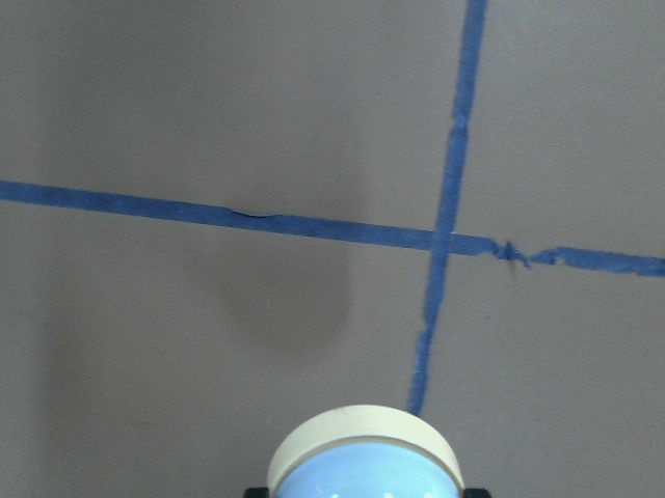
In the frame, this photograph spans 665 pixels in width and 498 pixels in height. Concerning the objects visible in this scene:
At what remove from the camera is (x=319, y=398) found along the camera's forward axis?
0.855ft

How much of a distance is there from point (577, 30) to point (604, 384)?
186 millimetres

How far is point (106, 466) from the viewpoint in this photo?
10.38 inches

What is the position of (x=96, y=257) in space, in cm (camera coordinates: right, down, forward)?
(-12.5, 0.3, 25.5)

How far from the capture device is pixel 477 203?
25.2 cm

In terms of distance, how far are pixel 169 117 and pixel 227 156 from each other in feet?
0.115

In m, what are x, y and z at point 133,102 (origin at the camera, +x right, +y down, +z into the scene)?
(-0.102, -0.077, 0.248)

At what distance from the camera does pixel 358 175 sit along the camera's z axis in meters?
0.251

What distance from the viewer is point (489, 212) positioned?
0.252 m

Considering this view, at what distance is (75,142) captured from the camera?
250 millimetres

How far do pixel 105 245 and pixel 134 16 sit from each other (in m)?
0.118

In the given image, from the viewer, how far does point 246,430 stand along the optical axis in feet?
0.860

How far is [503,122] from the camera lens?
0.248 m

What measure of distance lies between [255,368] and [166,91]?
15.2cm

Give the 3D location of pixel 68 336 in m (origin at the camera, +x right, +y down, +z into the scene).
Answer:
(-0.142, 0.045, 0.258)

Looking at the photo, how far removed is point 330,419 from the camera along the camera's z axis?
14.7cm

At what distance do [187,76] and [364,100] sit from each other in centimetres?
9.1

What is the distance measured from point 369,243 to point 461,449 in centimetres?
12.4
